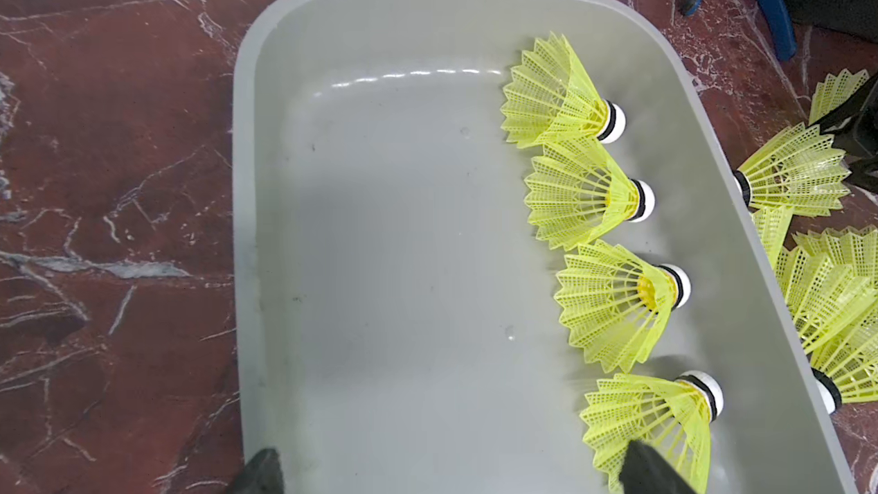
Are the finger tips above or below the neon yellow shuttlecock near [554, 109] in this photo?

below

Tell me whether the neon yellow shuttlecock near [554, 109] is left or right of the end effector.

right

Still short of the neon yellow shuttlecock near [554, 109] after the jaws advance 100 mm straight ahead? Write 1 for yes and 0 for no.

1

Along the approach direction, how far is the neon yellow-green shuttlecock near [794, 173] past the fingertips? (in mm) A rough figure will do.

~224 mm

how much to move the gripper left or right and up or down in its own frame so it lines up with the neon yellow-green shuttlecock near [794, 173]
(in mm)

right 229 mm, then down 37 mm

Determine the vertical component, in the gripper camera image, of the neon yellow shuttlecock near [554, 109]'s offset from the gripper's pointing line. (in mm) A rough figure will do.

up 9 mm

